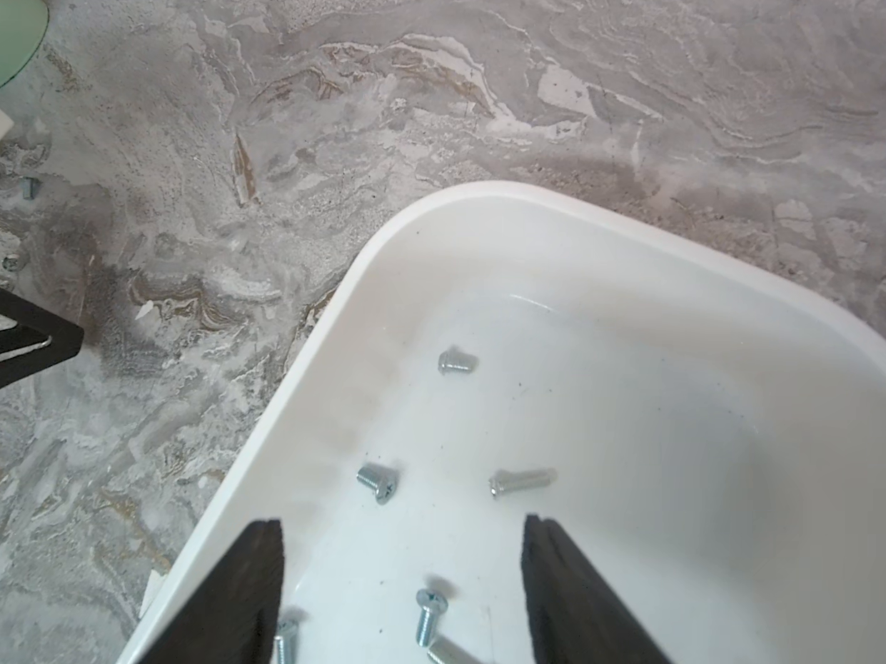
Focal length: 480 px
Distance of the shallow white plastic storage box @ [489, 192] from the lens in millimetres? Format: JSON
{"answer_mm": 164}
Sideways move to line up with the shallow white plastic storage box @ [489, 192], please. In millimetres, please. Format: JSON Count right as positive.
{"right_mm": 27}
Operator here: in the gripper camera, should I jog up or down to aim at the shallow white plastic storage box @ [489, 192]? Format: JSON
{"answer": "up"}
